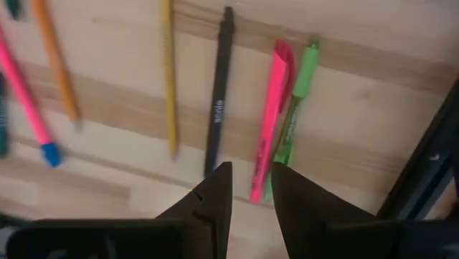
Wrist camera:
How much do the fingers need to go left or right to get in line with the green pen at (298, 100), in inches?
1.6 in to the right.
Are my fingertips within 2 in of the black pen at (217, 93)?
No.
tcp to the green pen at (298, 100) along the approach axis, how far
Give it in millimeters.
About 81 mm.
